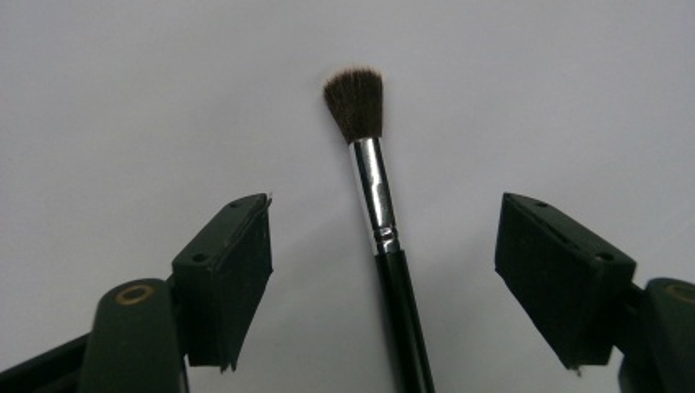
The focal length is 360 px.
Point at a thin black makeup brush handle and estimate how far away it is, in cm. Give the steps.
Location: (397, 287)
Edge pixels: (391, 327), (418, 321)
Size in the image = sqrt((418 - 391)^2 + (327 - 321)^2) = 28 px
Physical size: about 1.0 cm
Distance = focal length * physical size / size in the image = 360 * 1.0 / 28 = 12.9 cm
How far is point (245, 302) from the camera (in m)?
0.08
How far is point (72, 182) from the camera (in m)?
0.15
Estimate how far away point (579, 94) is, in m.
0.16
